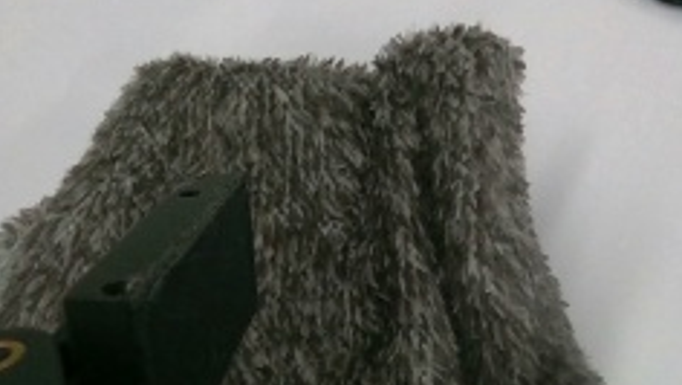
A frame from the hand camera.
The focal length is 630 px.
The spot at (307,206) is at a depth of 0.142 metres.
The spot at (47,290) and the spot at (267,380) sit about 0.046 metres from each other.
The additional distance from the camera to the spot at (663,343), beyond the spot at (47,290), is 0.025 metres.
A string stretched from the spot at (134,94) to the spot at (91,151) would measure 0.016 metres.
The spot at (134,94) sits 0.150 metres from the camera.
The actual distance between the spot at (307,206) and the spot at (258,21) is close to 0.079 metres.
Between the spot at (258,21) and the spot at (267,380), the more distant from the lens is the spot at (258,21).
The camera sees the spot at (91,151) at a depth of 0.146 metres.
